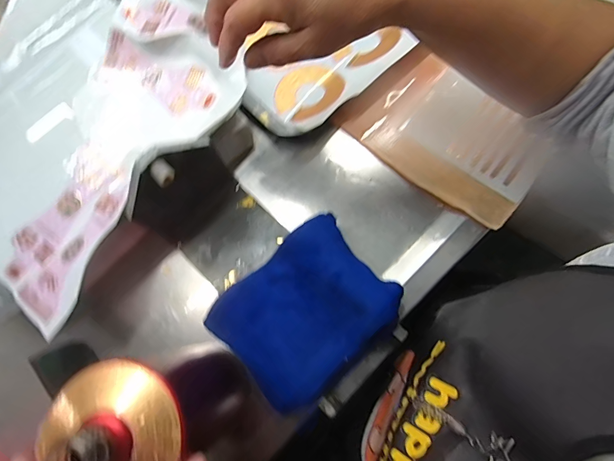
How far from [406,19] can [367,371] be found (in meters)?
0.29

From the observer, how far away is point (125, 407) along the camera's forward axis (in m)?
0.19

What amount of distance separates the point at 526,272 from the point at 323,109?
902 millimetres

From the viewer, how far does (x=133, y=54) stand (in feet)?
1.34

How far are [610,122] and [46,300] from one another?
46.2 centimetres

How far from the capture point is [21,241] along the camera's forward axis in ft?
1.19

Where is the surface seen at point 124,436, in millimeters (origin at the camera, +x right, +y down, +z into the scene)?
(-95, 108, 187)

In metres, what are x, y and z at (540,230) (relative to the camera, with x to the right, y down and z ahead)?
(0.618, 0.001, 1.001)

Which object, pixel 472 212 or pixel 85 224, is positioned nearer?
pixel 85 224

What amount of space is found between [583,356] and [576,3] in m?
0.24

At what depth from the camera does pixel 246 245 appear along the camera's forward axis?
0.39 metres

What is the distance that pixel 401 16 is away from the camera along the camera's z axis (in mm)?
248

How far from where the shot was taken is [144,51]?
1.342 feet

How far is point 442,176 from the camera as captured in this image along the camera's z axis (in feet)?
1.33

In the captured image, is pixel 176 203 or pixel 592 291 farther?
pixel 176 203

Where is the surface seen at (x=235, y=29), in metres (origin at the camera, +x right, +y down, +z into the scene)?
(-0.049, -0.137, 0.249)

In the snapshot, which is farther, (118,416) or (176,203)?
(176,203)

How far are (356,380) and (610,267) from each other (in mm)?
214

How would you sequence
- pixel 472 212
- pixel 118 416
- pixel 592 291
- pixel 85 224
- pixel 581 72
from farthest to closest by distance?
pixel 472 212 > pixel 85 224 > pixel 581 72 > pixel 592 291 > pixel 118 416

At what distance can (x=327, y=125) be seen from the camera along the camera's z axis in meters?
0.43

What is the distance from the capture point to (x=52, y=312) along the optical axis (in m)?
0.31

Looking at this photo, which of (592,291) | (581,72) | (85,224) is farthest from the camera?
(85,224)

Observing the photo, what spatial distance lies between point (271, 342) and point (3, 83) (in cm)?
41.6
